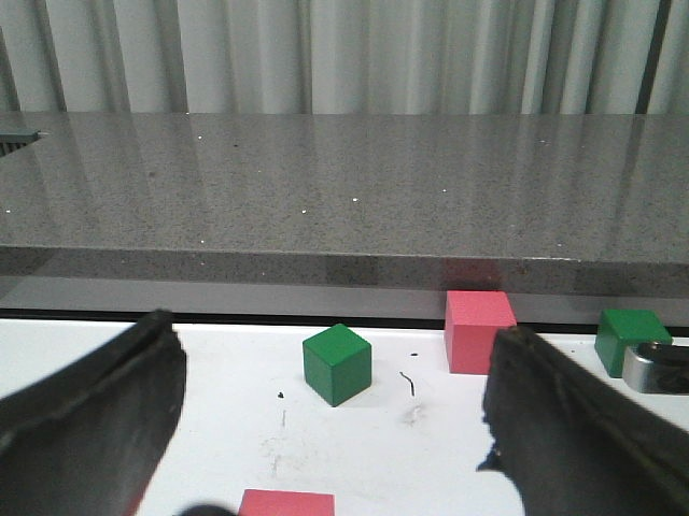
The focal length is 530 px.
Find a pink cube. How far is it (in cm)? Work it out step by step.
Pixel: (475, 314)
Edges: (478, 373), (480, 292)
Apparent span = √((480 − 478)² + (373 − 292)²) = 81 px
True span ≈ 8.2 cm
Distance = focal length × true span ÷ apparent span = 530 × 8.2 ÷ 81 = 53.7 cm
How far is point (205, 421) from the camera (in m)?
0.478
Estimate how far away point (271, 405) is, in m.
0.494
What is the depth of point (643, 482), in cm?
6.6
